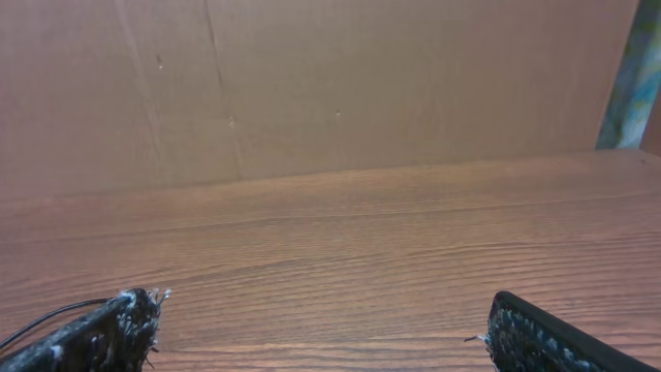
Q1. Compare the depth of the spot at <481, 233> and the spot at <622, 43>. Which is farther? Use a full sentence.
A1. Of the spot at <481, 233> and the spot at <622, 43>, the more distant from the viewpoint is the spot at <622, 43>.

Q2. Guess how far the spot at <633, 184> is from the lens. Round it. Use a full sentence.
A2. The distance between the lens and the spot at <633, 184> is 48 cm.

Q3. Where along the depth axis is the spot at <521, 342>, counting from the camera? Round it. Use a full sentence.
A3. The camera sees the spot at <521, 342> at a depth of 8 cm.

Q4. Can you tell me whether the spot at <463, 180> or the spot at <658, 224> is closer to the camera? Use a full sentence.
A4. In the depth comparison of the spot at <463, 180> and the spot at <658, 224>, the closer one is the spot at <658, 224>.

